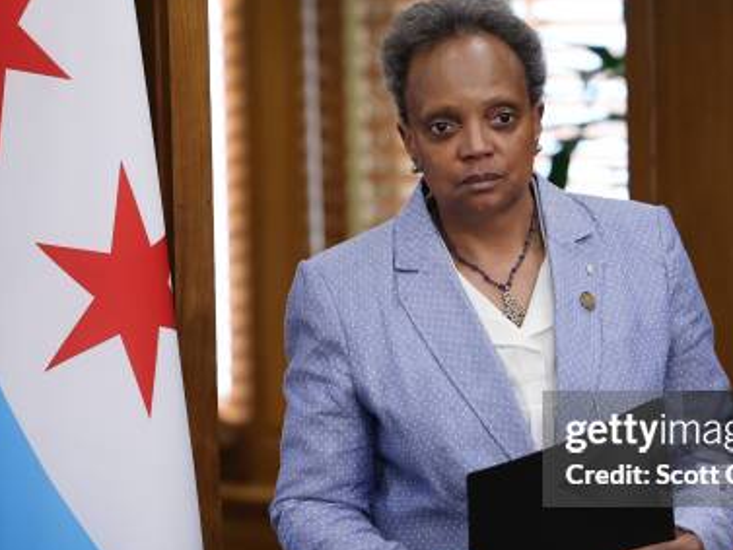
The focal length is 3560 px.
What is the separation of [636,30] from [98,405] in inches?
93.6

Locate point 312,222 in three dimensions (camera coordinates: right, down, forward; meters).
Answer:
(-0.15, -0.14, 9.63)

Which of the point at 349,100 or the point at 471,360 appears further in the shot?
the point at 349,100

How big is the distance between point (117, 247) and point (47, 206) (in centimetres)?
11

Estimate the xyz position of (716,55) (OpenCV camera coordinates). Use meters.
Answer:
(0.64, -0.40, 6.49)

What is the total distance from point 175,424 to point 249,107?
16.7 ft

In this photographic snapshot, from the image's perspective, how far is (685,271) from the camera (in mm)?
4727

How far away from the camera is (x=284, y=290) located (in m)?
9.79

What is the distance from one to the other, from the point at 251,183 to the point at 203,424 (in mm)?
4413

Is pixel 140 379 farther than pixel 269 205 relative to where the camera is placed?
No

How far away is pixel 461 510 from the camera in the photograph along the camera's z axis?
14.5ft

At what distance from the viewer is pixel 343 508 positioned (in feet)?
14.8

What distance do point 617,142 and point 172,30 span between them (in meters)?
3.32

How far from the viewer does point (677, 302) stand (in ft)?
15.3

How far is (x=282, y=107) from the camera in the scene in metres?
9.66

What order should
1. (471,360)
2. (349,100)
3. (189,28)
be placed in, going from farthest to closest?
(349,100), (189,28), (471,360)

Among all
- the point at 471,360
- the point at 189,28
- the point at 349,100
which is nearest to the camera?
the point at 471,360

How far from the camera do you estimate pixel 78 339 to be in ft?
14.9

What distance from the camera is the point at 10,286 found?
4.51 meters

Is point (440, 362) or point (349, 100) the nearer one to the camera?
point (440, 362)

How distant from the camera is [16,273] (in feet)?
14.8

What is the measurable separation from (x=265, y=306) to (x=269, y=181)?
1.15 ft

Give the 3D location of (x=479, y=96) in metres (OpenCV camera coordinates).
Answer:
(0.14, -0.23, 4.48)
